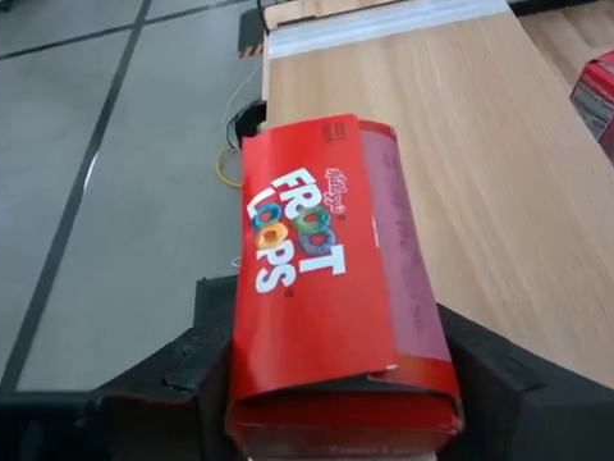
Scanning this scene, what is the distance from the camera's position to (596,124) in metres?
0.324

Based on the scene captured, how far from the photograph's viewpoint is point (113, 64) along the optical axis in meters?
2.416

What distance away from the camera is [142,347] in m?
1.332

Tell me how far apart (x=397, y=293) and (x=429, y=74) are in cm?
26.7

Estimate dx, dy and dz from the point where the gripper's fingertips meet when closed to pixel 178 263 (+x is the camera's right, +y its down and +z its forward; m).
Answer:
(-0.481, 0.100, 1.397)

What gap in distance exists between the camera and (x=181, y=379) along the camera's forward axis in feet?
0.199

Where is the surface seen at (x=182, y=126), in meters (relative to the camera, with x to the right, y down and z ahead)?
(-0.601, -0.500, 1.969)

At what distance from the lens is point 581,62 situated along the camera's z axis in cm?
49.0

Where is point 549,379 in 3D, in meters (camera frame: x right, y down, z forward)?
(0.036, 0.022, 0.063)

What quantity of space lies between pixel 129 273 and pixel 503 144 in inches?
59.12

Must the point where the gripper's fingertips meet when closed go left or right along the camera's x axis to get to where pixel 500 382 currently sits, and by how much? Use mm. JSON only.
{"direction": "right", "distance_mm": 23}

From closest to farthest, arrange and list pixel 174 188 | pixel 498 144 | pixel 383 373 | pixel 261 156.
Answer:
1. pixel 383 373
2. pixel 261 156
3. pixel 498 144
4. pixel 174 188

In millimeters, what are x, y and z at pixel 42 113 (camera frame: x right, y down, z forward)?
(-1485, -658, 2258)

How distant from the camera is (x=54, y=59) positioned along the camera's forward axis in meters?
2.586

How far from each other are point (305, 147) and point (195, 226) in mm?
1564

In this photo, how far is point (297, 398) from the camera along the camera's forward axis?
7.1 cm

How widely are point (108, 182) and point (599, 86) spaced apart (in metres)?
1.892

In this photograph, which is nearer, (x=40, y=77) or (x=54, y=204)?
(x=54, y=204)

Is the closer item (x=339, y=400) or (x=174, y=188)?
(x=339, y=400)

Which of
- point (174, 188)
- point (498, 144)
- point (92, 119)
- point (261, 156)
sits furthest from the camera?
point (92, 119)

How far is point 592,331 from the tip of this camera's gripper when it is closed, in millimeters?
140

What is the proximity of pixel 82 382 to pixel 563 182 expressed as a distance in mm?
1463

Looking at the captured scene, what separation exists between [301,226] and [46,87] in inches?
115.14

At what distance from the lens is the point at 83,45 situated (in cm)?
262.6

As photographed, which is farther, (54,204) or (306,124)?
(54,204)

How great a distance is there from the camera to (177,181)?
5.767 ft

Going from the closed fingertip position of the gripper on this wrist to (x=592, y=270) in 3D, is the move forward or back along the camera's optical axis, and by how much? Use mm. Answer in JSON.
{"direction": "forward", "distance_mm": 88}
